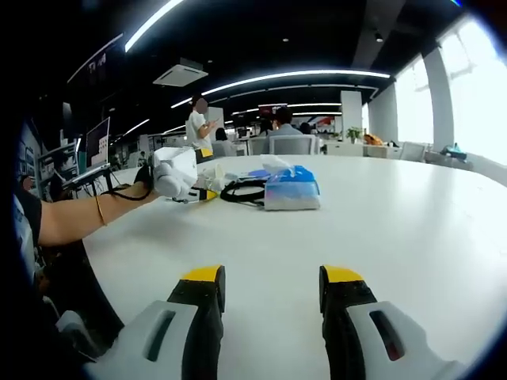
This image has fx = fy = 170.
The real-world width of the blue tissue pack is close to 9.6 cm.
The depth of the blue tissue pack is 29.5 cm.
